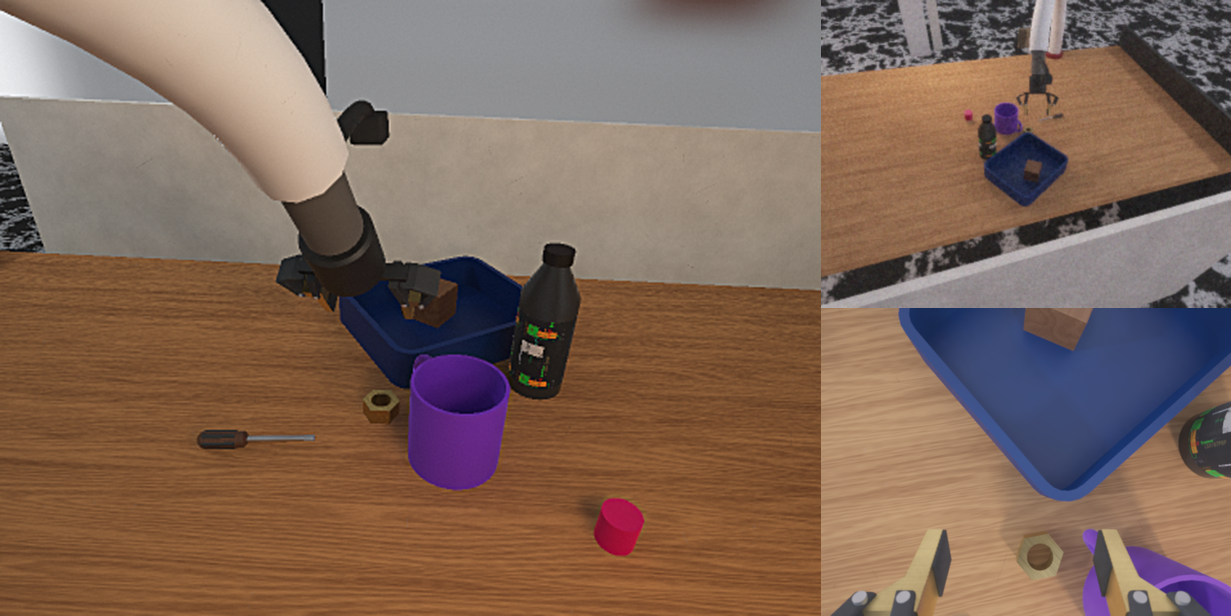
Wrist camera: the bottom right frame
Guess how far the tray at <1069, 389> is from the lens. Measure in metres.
0.259

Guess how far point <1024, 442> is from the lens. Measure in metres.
0.253

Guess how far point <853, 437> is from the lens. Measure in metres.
0.248

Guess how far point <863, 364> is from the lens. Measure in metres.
0.253

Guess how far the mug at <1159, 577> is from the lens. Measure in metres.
0.176

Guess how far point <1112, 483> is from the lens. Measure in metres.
0.258

